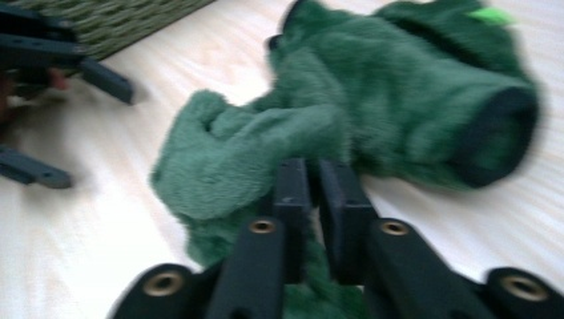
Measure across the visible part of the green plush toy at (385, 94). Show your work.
Actual span ≈ 20.4 cm
Endpoints: (159, 160), (517, 57)
Span in pixels = √((517 - 159)² + (160 - 57)²) = 373 px
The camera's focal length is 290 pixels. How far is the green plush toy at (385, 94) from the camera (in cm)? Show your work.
Depth = focal length · actual span / span in pixels = 290 · 20.4 / 373 = 15.9 cm
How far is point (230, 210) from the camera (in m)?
0.108
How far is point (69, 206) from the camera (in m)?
0.191
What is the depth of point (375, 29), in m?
0.172
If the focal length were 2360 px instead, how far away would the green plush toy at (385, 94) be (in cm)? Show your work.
Depth = focal length · actual span / span in pixels = 2360 · 20.4 / 373 = 129.1 cm
